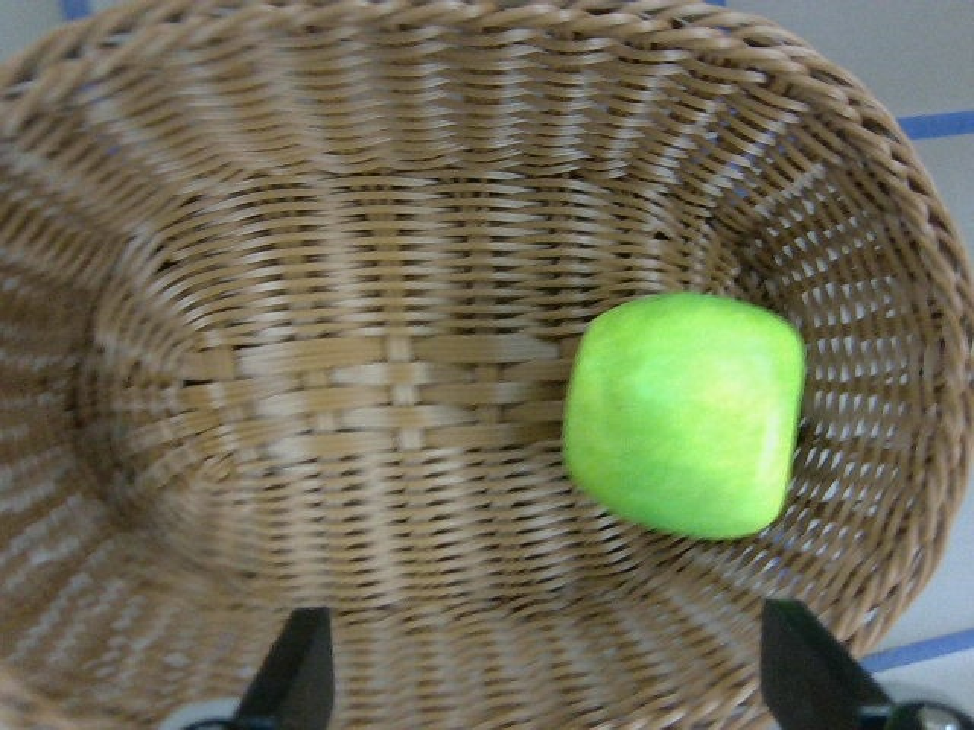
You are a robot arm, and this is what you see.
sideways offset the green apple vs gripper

Around 46 mm right.

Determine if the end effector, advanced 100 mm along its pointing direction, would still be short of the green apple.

no

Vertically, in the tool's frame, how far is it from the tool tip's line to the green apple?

Jog 42 mm up.

